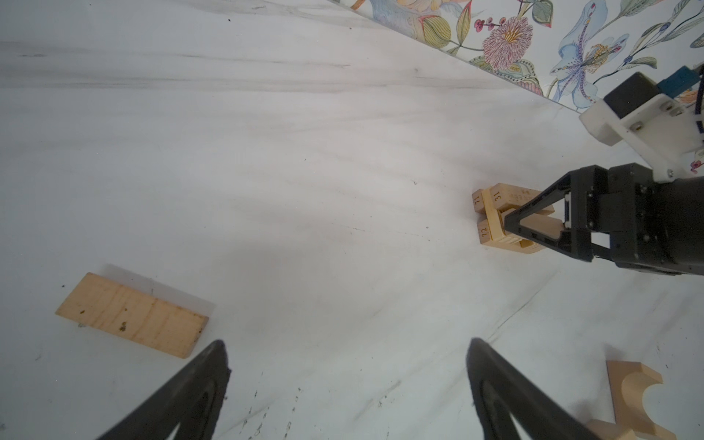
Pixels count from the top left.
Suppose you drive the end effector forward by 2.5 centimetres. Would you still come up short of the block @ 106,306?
yes

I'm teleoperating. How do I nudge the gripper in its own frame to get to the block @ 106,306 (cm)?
14.6 centimetres to the left, then 2.7 centimetres down, then 5.1 centimetres forward

